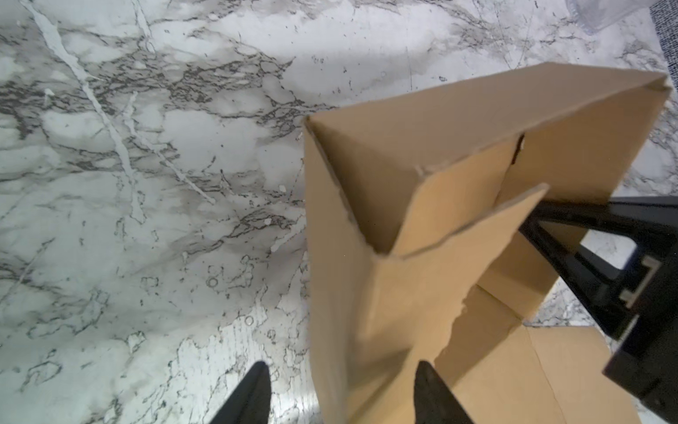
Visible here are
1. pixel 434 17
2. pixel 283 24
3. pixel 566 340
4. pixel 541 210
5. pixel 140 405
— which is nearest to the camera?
pixel 140 405

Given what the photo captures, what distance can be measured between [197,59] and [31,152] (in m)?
0.104

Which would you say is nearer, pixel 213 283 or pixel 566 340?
pixel 213 283

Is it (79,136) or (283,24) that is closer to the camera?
(79,136)

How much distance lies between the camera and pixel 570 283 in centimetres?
17.1

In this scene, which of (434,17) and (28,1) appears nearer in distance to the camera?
(28,1)

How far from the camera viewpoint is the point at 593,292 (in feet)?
0.532

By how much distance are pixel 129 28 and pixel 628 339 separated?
31.8 cm

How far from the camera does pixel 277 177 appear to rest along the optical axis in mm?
205

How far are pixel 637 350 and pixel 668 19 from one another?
0.663 metres

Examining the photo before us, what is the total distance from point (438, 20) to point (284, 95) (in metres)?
0.182

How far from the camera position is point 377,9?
10.40 inches

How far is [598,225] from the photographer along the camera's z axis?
15.1 centimetres

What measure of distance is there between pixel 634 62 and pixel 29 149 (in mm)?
658

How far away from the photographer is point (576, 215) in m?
0.161

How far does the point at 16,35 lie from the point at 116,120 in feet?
0.212

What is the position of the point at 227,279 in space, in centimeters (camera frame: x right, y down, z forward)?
(-6.8, 3.9, 18.2)

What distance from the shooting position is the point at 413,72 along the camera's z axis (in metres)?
0.266

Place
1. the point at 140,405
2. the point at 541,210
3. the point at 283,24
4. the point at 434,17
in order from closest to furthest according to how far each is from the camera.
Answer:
the point at 140,405
the point at 541,210
the point at 283,24
the point at 434,17

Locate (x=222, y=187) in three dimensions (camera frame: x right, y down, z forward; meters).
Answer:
(-0.075, -0.015, 0.191)

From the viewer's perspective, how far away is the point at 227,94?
20.3cm

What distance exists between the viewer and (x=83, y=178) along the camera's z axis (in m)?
0.166

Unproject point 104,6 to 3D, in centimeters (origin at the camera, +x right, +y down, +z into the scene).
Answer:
(-14.7, -12.0, 18.5)
